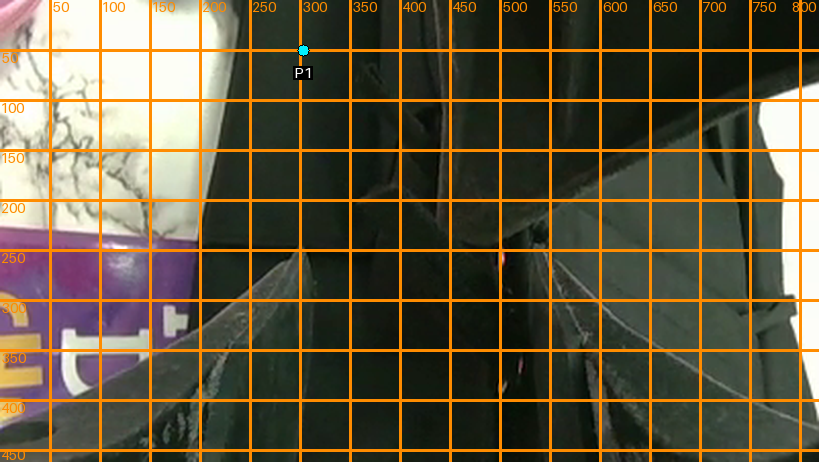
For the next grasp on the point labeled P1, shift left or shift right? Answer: Left.
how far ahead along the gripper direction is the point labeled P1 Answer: 0.123 meters.
